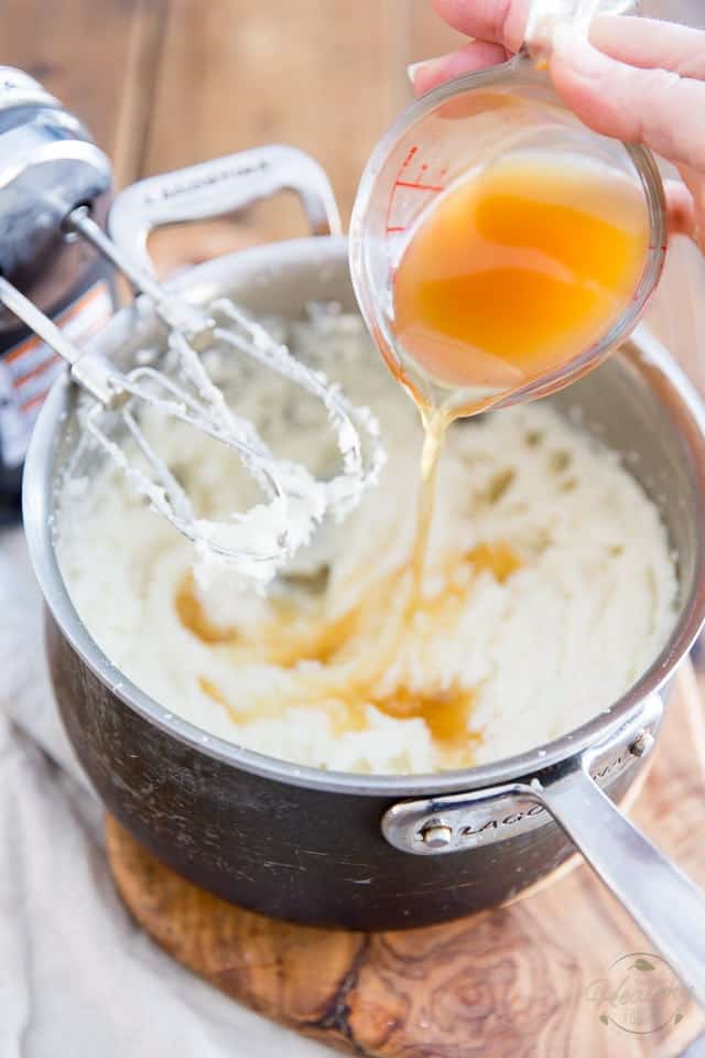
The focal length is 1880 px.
(1) how far away is the glass measuring cup at x=456, y=158 from the camera in this shot
A) 88.7 in
B) 42.5 in
C) 20.3 in
D) 185.3 in
Solution: C
(2) quick check: pixel x=567, y=241 or the mashed potato at x=349, y=600 closer to cam?
A) pixel x=567, y=241
B) the mashed potato at x=349, y=600
Solution: A
(3) I need to know which is nearer the camera, pixel x=328, y=342 or pixel x=21, y=191.
A) pixel x=328, y=342
B) pixel x=21, y=191
Solution: B
(4) Is pixel x=215, y=798 nearer than 25 in to the camera or not?
A) Yes
B) No
Solution: A
